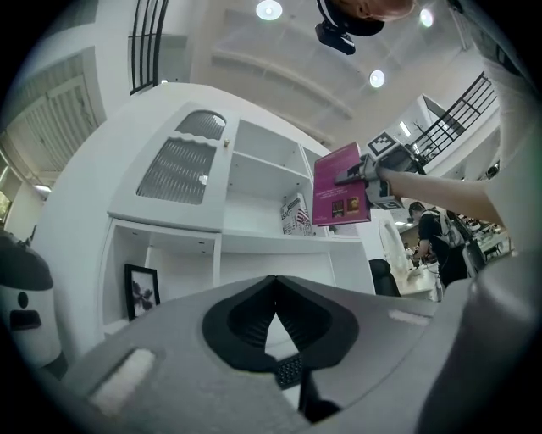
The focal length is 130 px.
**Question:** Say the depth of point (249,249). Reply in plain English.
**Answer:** 19.1in or so.

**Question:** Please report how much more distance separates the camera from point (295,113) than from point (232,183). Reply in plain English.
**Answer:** Depth difference is 129.0in.

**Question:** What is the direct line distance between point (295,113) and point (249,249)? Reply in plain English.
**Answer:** 204.6in

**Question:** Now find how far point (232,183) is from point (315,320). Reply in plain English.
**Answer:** Looks like 24.5in.

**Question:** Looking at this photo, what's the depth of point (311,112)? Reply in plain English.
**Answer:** Around 150.8in.

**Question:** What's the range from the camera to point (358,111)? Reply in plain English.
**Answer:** I'd estimate 140.0in.

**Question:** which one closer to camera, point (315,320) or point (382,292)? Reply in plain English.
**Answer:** Point (315,320) is closest.

